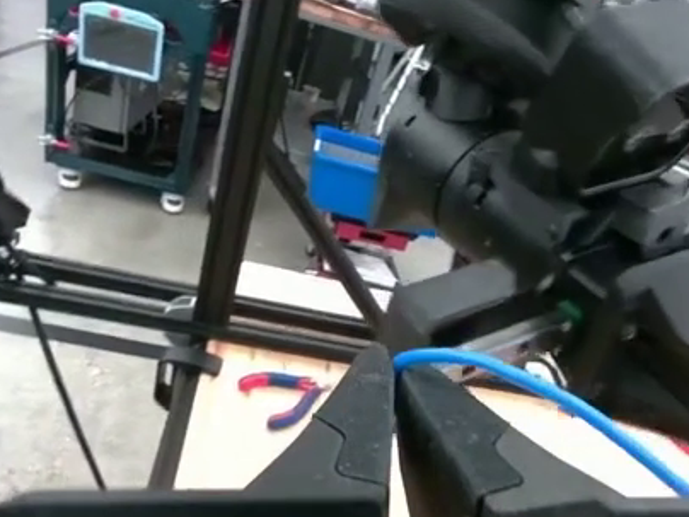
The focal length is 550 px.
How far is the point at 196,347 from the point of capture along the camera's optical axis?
0.597m

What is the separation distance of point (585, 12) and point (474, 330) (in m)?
0.136

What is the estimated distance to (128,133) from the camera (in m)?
2.431

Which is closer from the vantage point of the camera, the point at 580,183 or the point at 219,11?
the point at 580,183

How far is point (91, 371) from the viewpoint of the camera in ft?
5.068

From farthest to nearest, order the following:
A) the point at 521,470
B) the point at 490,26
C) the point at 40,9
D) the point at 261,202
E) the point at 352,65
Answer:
the point at 40,9 → the point at 352,65 → the point at 261,202 → the point at 490,26 → the point at 521,470

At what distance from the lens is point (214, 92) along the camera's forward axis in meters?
2.484

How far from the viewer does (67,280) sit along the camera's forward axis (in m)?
0.619

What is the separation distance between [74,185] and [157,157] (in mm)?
377

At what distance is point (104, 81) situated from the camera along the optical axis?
2.279 m

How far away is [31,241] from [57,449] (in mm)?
966

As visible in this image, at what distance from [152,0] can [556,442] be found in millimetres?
2083

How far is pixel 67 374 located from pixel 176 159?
127.1 centimetres

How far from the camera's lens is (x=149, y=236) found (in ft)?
7.325

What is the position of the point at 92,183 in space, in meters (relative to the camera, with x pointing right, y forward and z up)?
(-1.138, 2.492, 0.337)

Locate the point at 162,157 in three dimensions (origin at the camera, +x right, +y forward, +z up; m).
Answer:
(-0.838, 2.551, 0.461)

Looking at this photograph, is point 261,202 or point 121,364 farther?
point 261,202

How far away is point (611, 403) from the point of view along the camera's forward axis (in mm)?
166

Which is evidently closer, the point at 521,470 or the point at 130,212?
the point at 521,470

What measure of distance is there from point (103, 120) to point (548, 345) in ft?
8.308

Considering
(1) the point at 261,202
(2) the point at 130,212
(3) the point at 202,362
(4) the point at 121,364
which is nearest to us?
(3) the point at 202,362

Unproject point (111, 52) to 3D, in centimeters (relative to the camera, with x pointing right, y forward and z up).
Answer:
(-88.0, 209.6, 77.7)

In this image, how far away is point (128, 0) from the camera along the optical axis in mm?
2061
